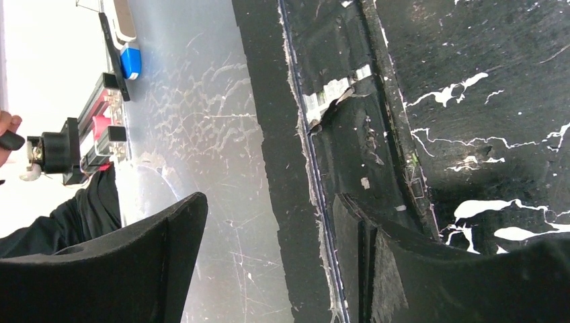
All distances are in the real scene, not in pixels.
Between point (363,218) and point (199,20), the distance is 338mm.
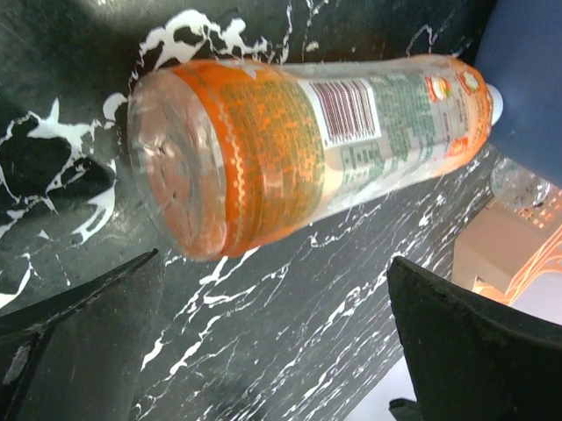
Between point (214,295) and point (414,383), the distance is 145mm.
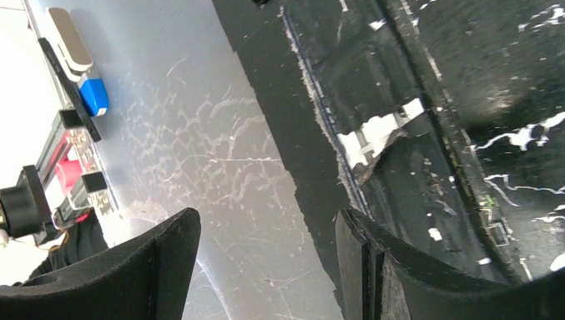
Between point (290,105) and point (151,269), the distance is 189mm.
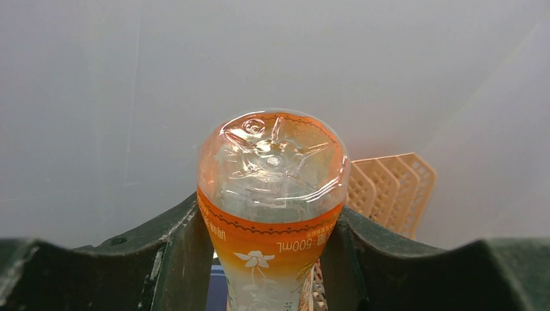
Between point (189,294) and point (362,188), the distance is 542mm.
